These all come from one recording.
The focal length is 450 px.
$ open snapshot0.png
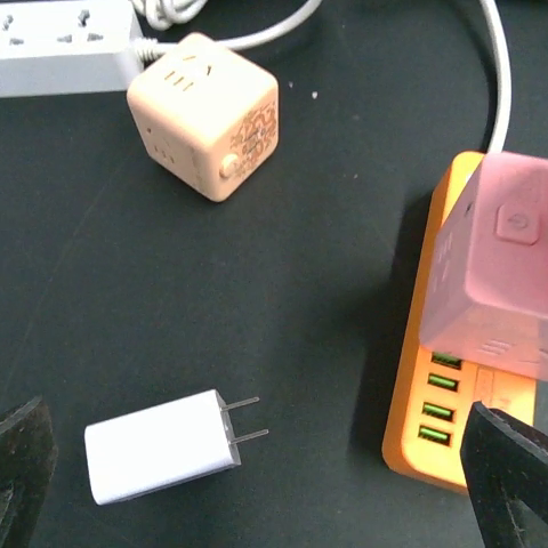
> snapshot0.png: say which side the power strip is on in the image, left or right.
right
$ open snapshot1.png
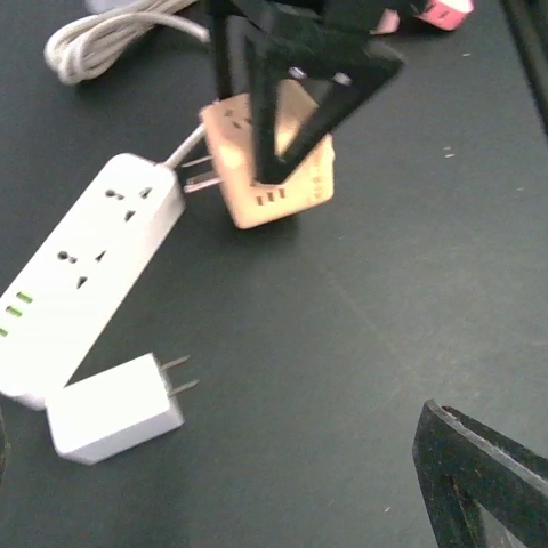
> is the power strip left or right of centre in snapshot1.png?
left
